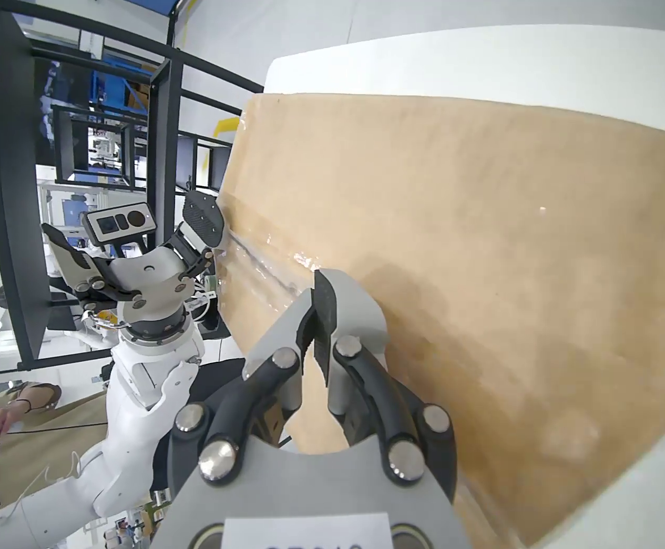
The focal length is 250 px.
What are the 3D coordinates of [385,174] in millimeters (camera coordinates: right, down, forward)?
(25, -47, 124)

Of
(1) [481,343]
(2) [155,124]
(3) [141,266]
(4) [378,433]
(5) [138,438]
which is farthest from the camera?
(2) [155,124]

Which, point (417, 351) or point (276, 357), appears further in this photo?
point (417, 351)

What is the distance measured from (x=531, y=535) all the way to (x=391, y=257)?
4.36 inches

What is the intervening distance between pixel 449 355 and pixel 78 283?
0.795 ft

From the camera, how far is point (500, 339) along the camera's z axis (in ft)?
0.31

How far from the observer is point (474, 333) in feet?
0.31

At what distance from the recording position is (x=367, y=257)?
124mm

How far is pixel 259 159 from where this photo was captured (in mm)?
218

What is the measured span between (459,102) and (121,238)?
1.060ft

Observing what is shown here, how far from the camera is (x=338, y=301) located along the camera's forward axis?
8.8 cm

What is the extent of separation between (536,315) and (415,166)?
7.8 centimetres

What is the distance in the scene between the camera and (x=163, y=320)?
248 mm

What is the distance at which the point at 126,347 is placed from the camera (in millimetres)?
271

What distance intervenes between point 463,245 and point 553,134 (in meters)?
0.05

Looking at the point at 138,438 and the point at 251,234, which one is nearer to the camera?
the point at 251,234

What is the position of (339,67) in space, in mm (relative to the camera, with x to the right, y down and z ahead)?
(9, -304, 364)

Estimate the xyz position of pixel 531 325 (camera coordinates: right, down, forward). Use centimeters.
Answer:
(7.1, 1.9, 9.1)

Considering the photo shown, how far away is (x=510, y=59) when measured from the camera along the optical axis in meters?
0.21

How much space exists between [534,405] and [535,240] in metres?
0.06

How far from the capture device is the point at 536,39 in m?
0.19

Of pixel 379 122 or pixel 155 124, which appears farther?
pixel 155 124

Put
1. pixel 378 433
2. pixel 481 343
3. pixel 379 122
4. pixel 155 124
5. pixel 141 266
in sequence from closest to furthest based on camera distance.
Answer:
pixel 378 433, pixel 481 343, pixel 379 122, pixel 141 266, pixel 155 124
